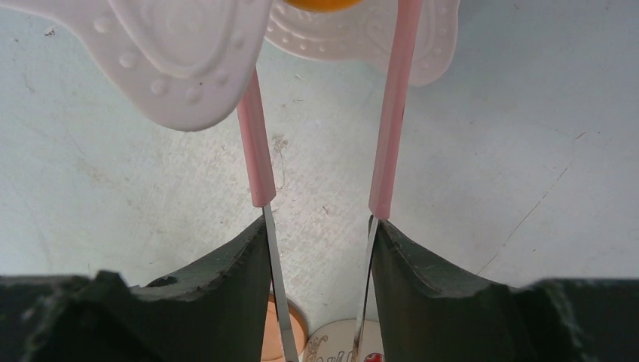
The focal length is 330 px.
Which is farther from the spot the photo was taken from, point (622, 270) or point (423, 27)? -> Point (622, 270) sits farther back.
Tell me how far into the scene point (27, 140) sits, measured from the camera. -> About 0.229 m.
Say which is nearer to the lens: point (175, 281) or point (348, 286). -> Point (175, 281) is nearer.
